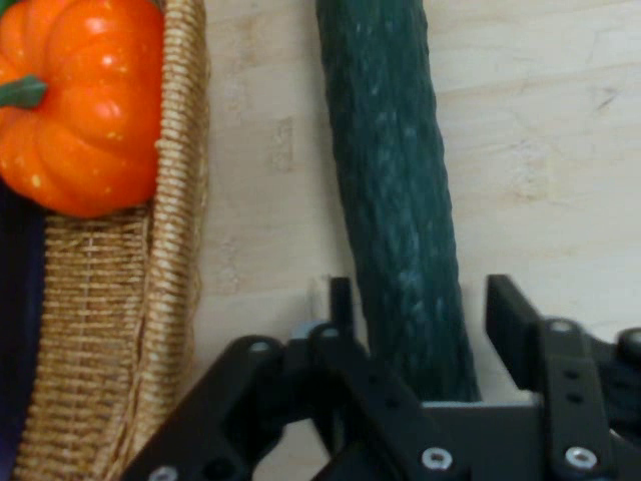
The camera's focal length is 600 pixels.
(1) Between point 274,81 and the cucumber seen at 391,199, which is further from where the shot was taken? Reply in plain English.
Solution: Of the cucumber seen at 391,199 and point 274,81, the more remote from the camera is point 274,81.
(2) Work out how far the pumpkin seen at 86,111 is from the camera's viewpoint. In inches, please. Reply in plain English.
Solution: Measured from the camera, the pumpkin seen at 86,111 is 7.8 in away.
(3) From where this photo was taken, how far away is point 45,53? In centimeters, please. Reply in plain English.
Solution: In this image, the depth of point 45,53 is roughly 20.4 cm.
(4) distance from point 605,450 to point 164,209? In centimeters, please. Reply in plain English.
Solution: Taking depth into account, point 605,450 and point 164,209 are 13.1 cm apart.
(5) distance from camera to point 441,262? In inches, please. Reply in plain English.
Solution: The camera sees point 441,262 at a depth of 7.6 in.
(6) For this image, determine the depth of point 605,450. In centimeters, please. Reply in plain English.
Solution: In this image, the depth of point 605,450 is roughly 9.4 cm.
